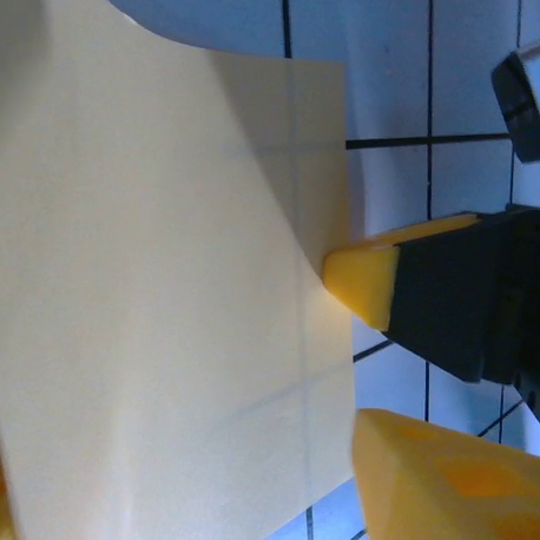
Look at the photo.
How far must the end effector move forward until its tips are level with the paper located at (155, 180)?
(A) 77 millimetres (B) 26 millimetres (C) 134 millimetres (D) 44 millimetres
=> (A) 77 millimetres
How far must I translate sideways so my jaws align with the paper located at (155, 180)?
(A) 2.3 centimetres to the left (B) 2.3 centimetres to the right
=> (A) 2.3 centimetres to the left
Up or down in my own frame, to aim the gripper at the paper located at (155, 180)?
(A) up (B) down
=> (A) up
